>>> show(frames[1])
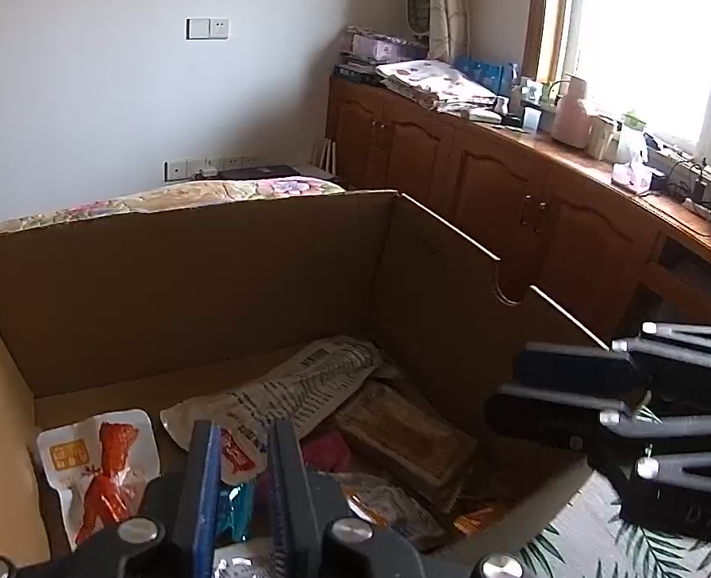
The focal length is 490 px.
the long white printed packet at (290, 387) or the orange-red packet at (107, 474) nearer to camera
Closer: the orange-red packet
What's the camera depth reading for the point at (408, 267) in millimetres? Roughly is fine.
It's about 358 millimeters away.
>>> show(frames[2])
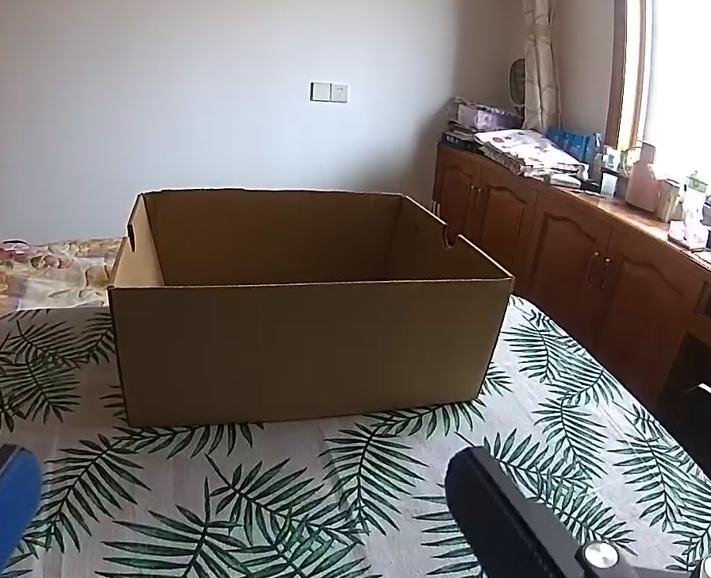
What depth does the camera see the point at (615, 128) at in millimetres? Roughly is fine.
About 1755 millimeters.
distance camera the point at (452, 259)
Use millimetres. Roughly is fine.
I'd say 470 millimeters.
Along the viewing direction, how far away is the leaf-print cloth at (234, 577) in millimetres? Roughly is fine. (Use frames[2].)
Estimated at 240 millimeters.
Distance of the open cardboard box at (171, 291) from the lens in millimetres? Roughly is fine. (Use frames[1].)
Looks like 295 millimeters.
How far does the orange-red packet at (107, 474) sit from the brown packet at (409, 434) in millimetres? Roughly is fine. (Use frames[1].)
About 182 millimeters.
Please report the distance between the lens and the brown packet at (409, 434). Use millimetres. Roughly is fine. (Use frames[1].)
I'd say 296 millimeters.
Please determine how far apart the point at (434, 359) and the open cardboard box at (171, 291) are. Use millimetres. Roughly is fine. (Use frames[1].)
~188 millimeters
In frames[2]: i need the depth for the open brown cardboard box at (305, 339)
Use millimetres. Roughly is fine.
Estimated at 340 millimeters.
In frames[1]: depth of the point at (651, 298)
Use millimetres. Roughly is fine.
1238 millimeters or so.
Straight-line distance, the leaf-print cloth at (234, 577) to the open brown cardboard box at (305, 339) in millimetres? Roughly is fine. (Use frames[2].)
My estimate is 168 millimeters.
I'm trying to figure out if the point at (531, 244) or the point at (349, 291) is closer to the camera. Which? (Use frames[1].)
The point at (349, 291), it seems.
